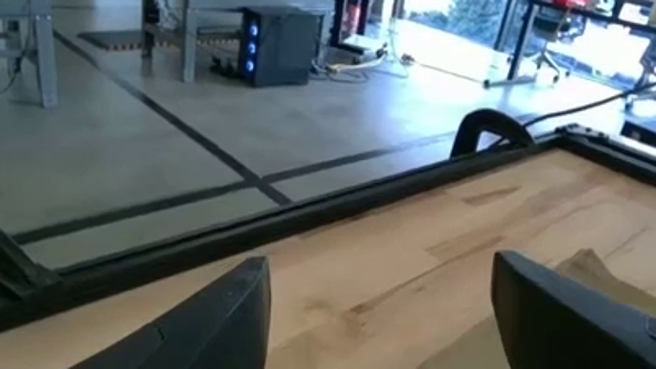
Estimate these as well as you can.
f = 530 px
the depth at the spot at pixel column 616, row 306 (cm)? 8.0
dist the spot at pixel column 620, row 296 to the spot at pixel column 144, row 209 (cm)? 183.7
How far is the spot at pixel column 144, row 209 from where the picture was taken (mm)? 1998
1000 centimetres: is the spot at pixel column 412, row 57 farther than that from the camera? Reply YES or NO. NO
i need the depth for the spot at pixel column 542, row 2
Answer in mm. 3867
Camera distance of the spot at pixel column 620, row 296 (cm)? 40.9
